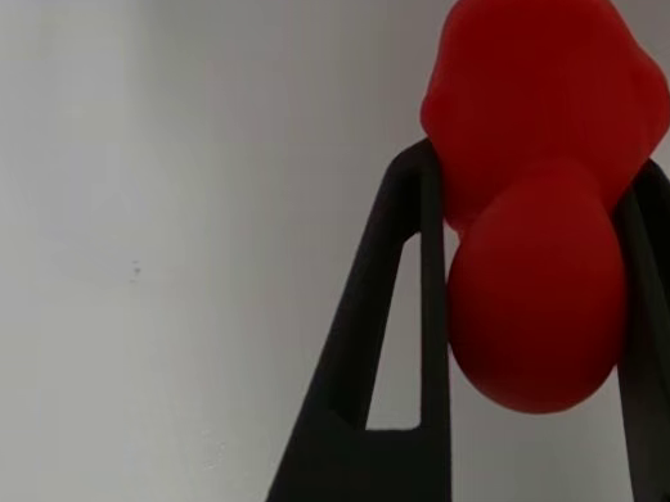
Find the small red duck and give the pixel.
column 539, row 167
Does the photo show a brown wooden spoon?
No.
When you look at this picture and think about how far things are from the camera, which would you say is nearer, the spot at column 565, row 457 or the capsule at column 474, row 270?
Capsule not found.
